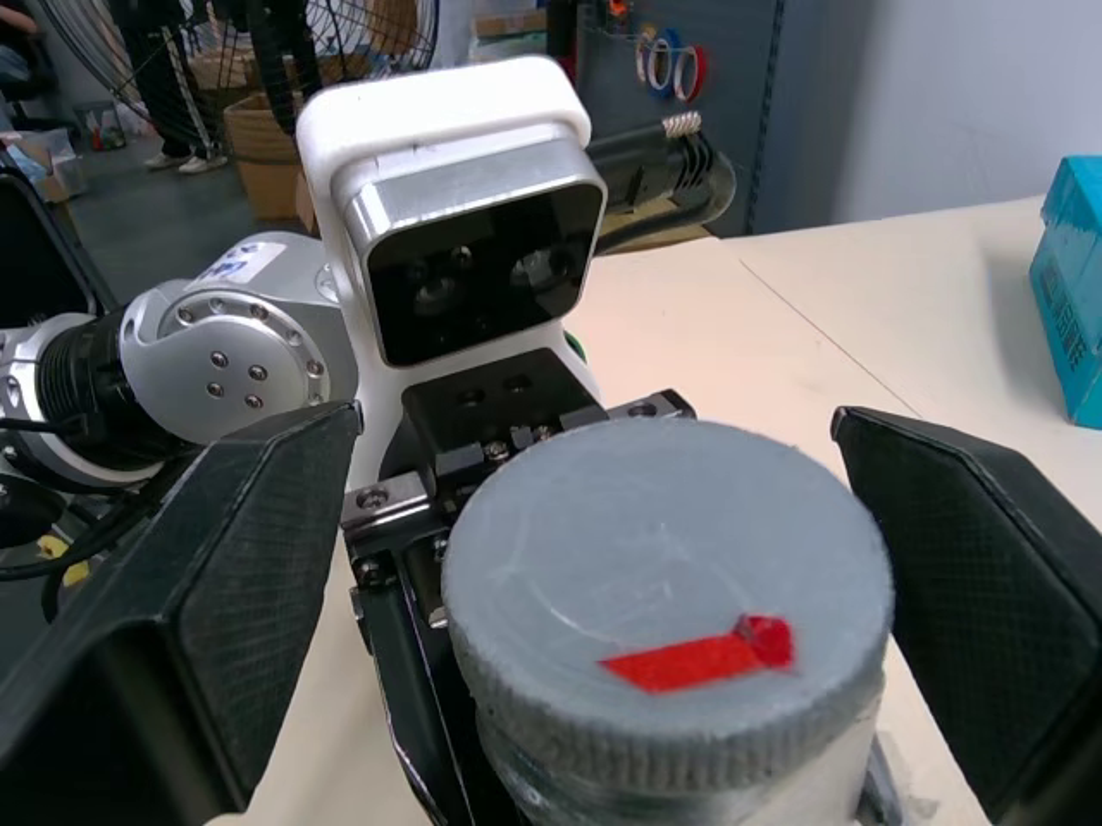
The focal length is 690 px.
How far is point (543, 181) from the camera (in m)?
0.104
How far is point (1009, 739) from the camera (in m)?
0.065
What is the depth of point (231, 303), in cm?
19.2
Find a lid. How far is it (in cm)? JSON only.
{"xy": [668, 556], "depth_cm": 6.9}
